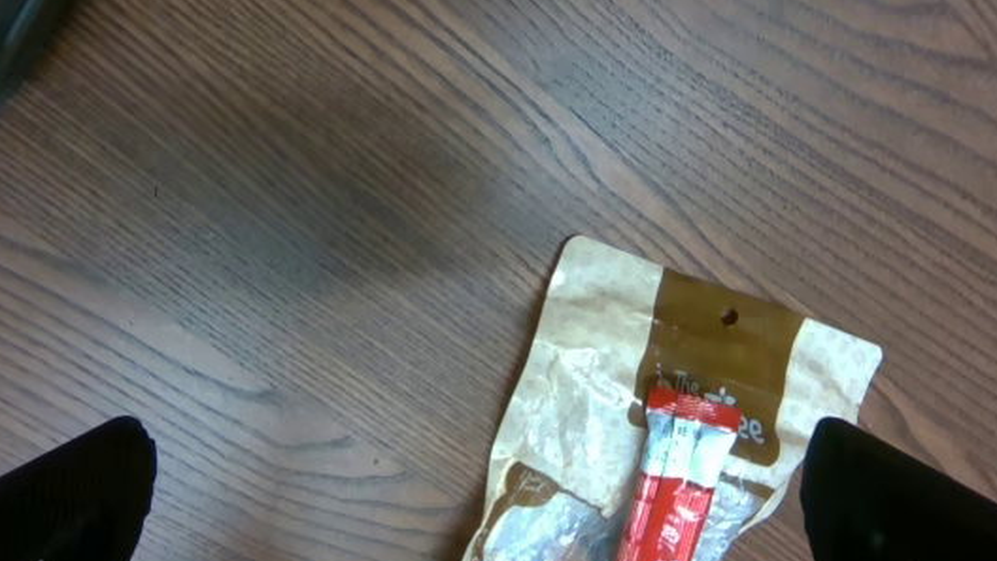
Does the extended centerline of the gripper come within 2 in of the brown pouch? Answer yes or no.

no

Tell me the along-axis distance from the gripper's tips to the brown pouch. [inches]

5.4 in

